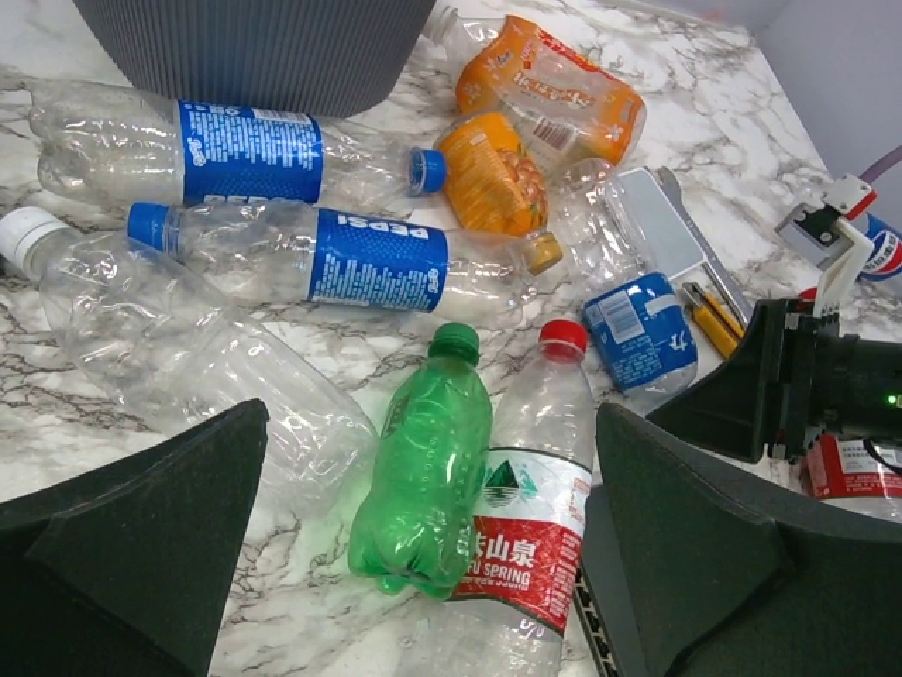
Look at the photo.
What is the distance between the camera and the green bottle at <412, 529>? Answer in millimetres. About 252 millimetres.
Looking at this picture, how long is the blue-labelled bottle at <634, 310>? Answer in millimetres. About 187 millimetres.
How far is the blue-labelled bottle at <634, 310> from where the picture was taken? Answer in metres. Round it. About 0.38 metres.
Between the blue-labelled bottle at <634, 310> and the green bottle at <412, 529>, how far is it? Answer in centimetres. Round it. About 22 centimetres.
